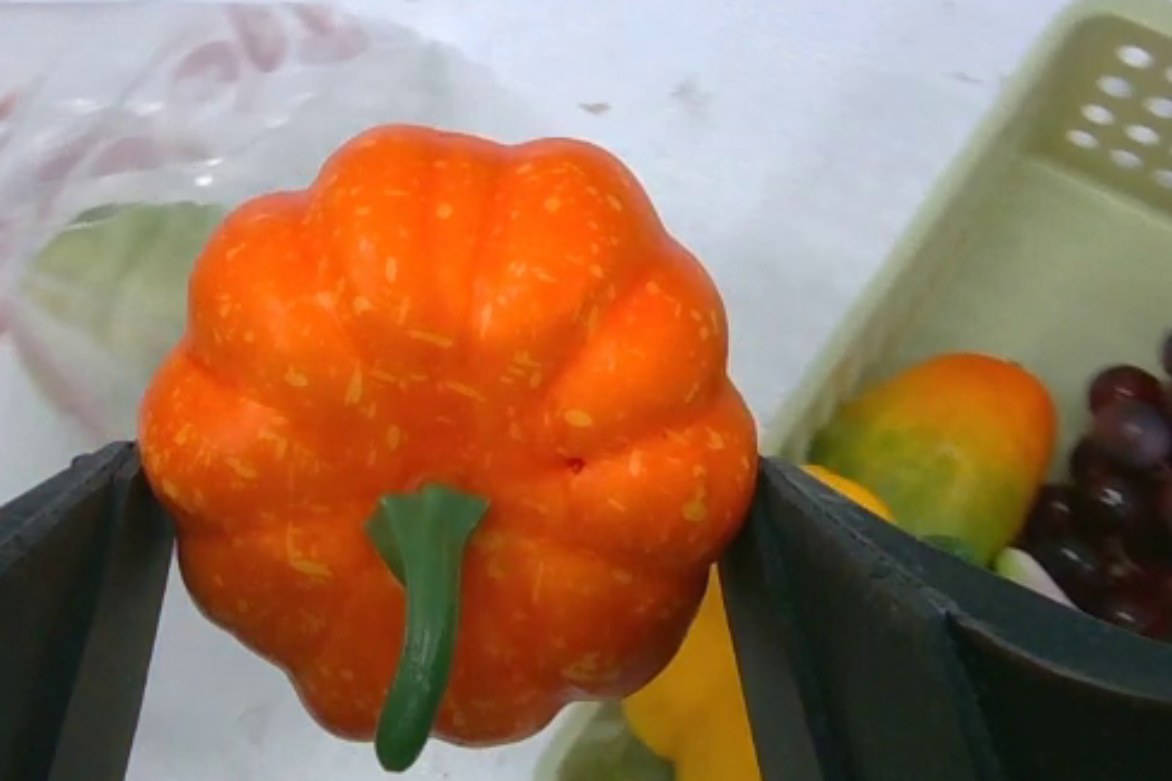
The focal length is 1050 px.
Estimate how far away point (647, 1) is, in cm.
43.9
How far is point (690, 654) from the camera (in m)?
0.250
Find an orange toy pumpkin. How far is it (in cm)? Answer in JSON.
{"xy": [447, 423], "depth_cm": 12.0}
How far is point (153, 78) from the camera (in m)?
0.488
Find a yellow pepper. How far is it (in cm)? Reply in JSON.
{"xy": [688, 717], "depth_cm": 24.7}
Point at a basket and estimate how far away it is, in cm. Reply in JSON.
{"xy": [1115, 186], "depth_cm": 36.3}
